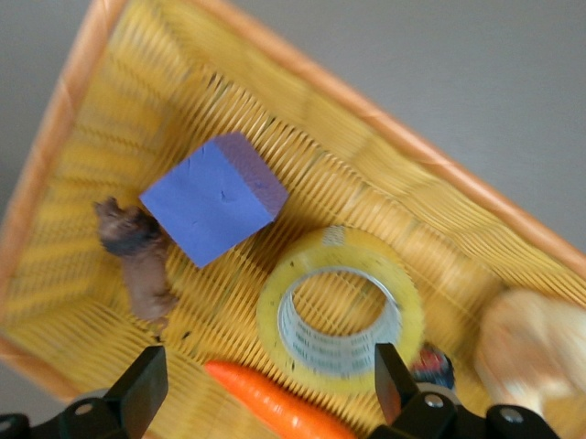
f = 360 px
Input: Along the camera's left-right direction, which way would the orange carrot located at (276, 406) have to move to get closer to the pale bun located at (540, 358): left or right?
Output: Right.
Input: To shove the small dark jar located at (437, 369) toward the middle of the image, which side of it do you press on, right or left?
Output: Right.
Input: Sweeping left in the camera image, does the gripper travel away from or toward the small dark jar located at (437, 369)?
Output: Away from.
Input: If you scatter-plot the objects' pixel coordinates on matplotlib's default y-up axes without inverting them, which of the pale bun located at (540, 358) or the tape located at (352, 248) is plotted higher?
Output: The pale bun.
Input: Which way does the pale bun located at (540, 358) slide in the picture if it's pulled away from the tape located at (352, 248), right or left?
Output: Right.
